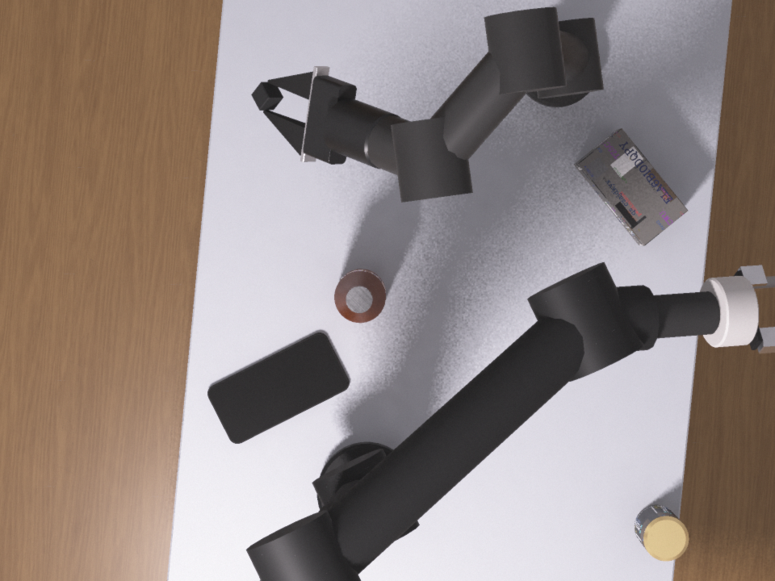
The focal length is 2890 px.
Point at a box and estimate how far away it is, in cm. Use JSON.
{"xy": [630, 187], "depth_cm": 340.1}
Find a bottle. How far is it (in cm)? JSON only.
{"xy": [360, 295], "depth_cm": 325.6}
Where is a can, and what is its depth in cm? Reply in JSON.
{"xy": [661, 532], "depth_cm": 336.1}
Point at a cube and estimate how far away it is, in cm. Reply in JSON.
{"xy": [266, 96], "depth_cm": 320.0}
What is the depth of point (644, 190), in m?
3.401
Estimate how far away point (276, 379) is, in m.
3.482
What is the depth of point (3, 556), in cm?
419.2
